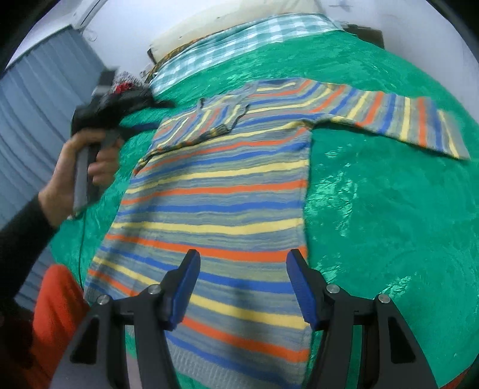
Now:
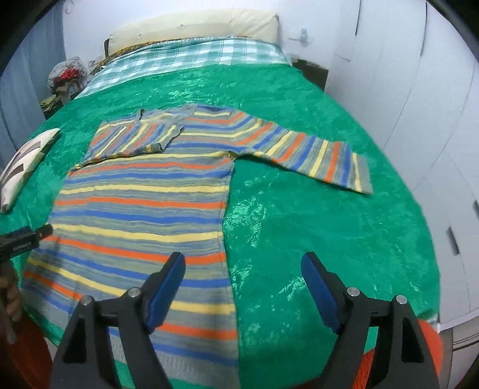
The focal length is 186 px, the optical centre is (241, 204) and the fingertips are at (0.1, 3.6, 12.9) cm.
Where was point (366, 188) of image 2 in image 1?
[463, 153]
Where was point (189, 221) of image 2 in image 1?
[263, 207]
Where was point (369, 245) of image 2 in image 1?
[475, 230]
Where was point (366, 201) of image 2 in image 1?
[465, 170]
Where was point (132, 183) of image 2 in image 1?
[197, 171]
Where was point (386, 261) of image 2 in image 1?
out of view
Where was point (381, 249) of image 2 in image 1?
out of view
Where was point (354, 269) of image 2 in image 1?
[459, 265]
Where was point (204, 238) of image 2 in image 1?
[281, 228]
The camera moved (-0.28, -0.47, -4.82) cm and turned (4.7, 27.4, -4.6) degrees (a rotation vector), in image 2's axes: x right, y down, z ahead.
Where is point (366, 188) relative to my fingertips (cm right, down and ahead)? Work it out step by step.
Match in image 1: (463, 153)
Lens distortion: too large to triangulate
Estimated depth ≈ 25.0 cm
Right of the camera ≈ 20.2 cm
Down from the camera ≈ -2.5 cm
Offset = (right, down, depth) - fingertips = (20.2, -2.5, 25.0) - (0.1, 3.6, 12.9) = (20.1, -6.1, 12.1) cm
If I closed now, would that point be between the fingertips? no
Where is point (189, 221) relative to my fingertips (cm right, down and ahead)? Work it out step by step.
Match in image 1: (263, 207)
Lens distortion: too large to triangulate
Estimated depth ≈ 22.1 cm
Right of the camera ≈ -6.4 cm
Down from the camera ≈ 2.1 cm
Offset = (right, down, depth) - fingertips = (-6.4, 2.1, 22.1) - (0.1, 3.6, 12.9) = (-6.5, -1.5, 9.2) cm
If I closed now, would that point be between the fingertips? no
